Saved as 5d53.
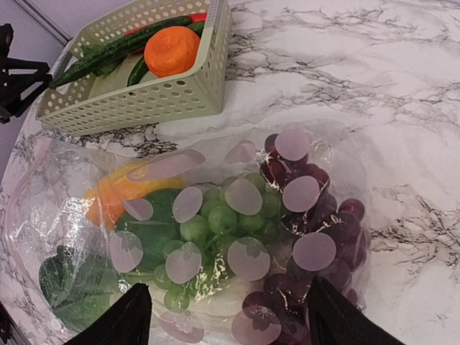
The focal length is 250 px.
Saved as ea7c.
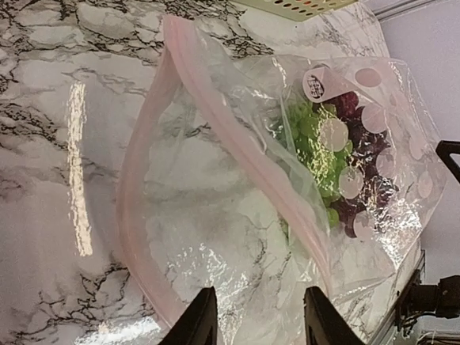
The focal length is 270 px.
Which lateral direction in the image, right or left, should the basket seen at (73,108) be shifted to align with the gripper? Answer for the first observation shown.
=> Right
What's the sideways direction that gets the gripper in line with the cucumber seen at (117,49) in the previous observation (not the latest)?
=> Left
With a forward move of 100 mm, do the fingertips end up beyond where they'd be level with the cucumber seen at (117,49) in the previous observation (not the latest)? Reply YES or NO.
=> NO
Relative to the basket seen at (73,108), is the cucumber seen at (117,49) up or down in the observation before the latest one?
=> Up
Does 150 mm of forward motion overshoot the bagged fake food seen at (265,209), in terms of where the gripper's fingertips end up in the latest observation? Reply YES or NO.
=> YES
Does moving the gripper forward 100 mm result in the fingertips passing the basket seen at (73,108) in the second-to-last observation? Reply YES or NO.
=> NO
